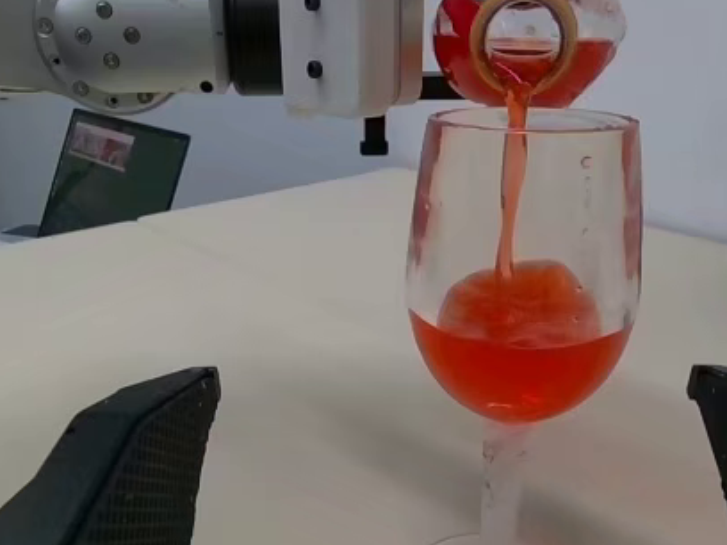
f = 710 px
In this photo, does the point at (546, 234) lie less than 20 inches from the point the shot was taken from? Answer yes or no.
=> Yes
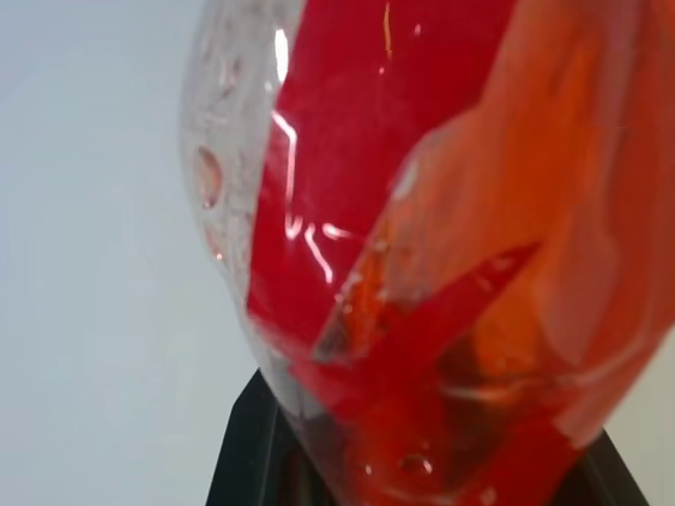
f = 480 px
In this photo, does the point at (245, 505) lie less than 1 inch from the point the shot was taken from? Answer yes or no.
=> No
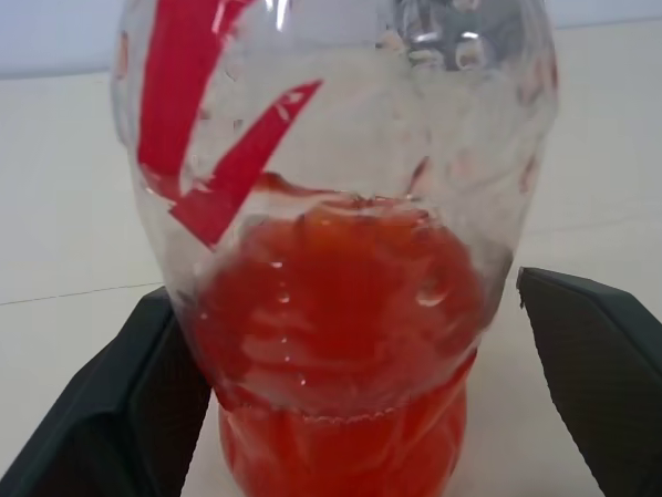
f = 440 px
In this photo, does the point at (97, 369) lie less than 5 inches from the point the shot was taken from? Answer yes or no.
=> Yes
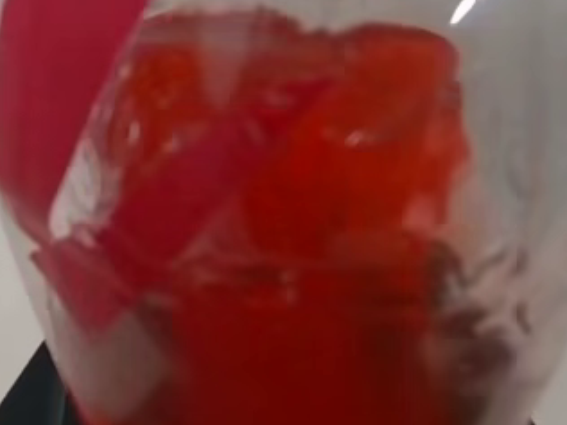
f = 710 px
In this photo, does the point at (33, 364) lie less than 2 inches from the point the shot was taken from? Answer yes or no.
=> No
